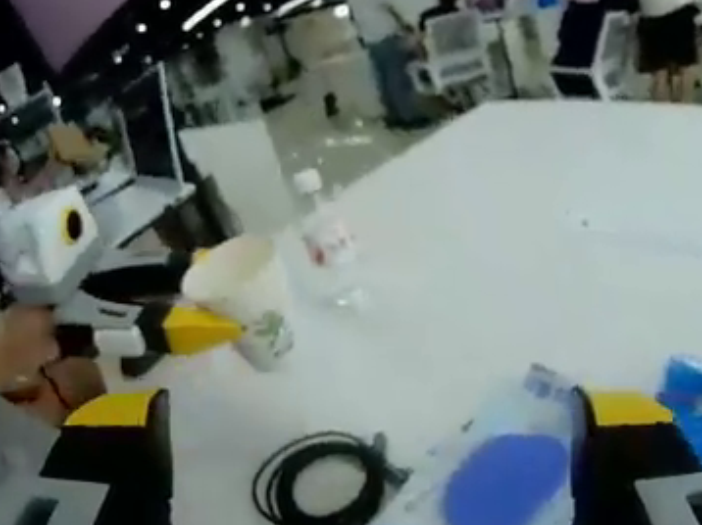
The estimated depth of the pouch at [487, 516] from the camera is 245 mm.
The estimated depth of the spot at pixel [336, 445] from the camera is 343 mm.
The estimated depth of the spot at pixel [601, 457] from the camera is 70 mm.
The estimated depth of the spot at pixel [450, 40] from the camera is 2556 mm.
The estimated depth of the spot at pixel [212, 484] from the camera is 348 mm.
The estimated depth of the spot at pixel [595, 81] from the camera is 1802 mm.
